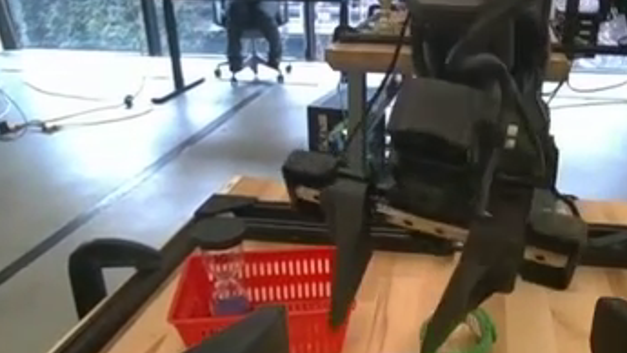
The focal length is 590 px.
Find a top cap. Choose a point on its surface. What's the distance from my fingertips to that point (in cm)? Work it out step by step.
Where the fingertips would meet: pixel (449, 325), depth ≈ 11.0 cm
Top cap: pixel (218, 233), depth ≈ 51.4 cm
Forward = object depth - fingertip depth = 51.4 - 11.0 = 40.4 cm
Right of the fingertips ≈ -16.3 cm
Down from the fingertips ≈ -0.9 cm
Distance = sqrt(forward^2 + right^2 + down^2) = sqrt(40.4^2 + (-16.3)^2 + (-0.9)^2) = 43.6 cm
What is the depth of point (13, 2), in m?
4.838
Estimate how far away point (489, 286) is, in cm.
35.0
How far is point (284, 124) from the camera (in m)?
4.029
